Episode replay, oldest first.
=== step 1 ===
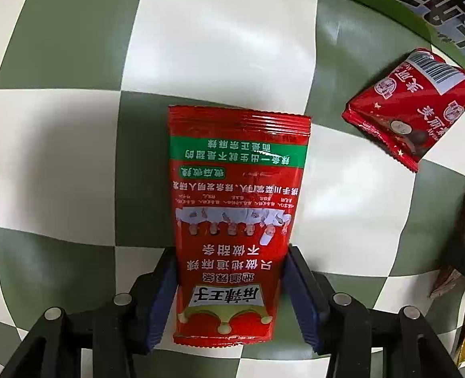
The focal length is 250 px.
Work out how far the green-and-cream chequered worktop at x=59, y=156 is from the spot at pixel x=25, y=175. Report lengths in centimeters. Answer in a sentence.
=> They're about 2.8 centimeters apart.
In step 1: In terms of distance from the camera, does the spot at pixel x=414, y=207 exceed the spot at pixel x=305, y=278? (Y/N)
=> Y
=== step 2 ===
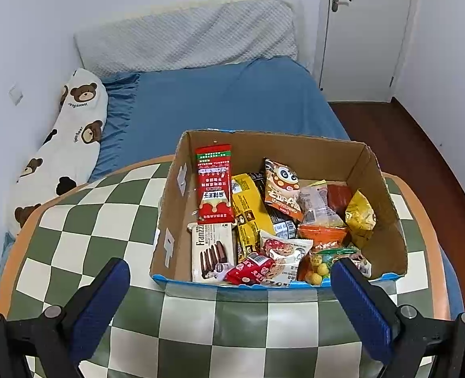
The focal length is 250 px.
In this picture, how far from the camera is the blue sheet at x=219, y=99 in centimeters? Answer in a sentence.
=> I'd estimate 120.4 centimeters.
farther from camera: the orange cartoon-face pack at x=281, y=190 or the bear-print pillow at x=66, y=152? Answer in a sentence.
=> It would be the bear-print pillow.
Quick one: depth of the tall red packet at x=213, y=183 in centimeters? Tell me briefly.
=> Looks like 40.2 centimeters.
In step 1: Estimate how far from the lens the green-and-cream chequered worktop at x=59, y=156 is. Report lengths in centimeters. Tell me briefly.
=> Roughly 10.2 centimeters from the viewpoint.
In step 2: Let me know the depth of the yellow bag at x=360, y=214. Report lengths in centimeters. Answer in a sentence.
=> The yellow bag at x=360, y=214 sits about 36.0 centimeters away.
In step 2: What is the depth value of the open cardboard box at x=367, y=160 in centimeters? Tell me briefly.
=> 39.3 centimeters, roughly.
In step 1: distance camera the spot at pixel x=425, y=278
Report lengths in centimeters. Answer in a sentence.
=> It's roughly 13.8 centimeters from the lens.
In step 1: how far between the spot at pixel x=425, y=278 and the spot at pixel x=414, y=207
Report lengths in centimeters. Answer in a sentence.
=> My estimate is 6.8 centimeters.
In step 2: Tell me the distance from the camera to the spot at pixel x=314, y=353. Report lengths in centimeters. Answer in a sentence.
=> It's 29.7 centimeters away.
